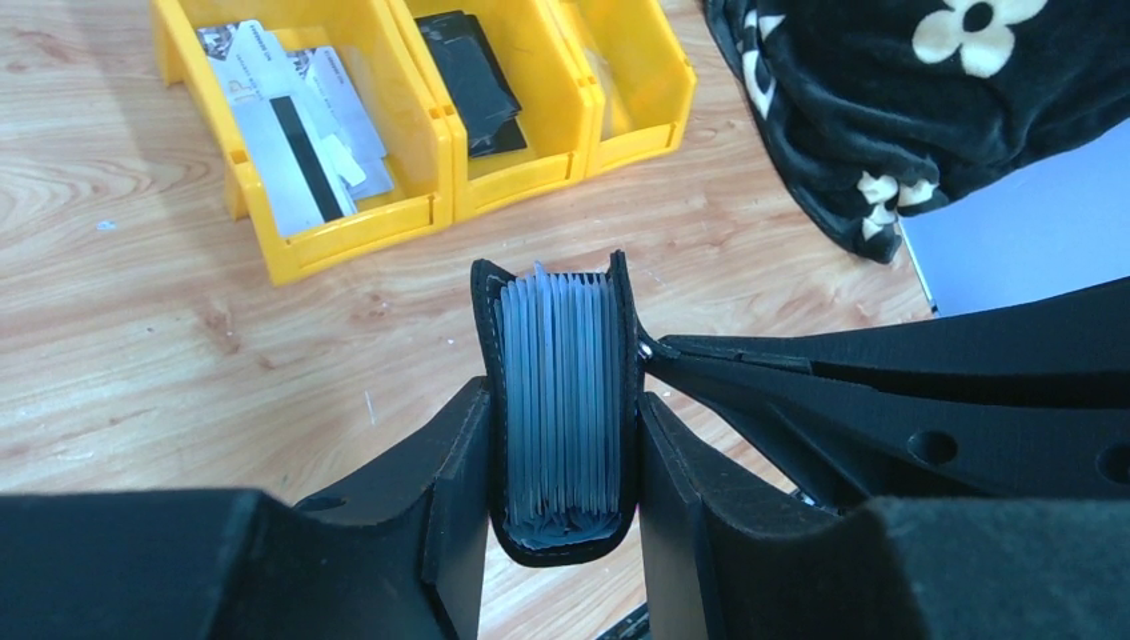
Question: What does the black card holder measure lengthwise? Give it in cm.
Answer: Roughly 6.4 centimeters.

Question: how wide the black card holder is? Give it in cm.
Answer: Roughly 3.1 centimeters.

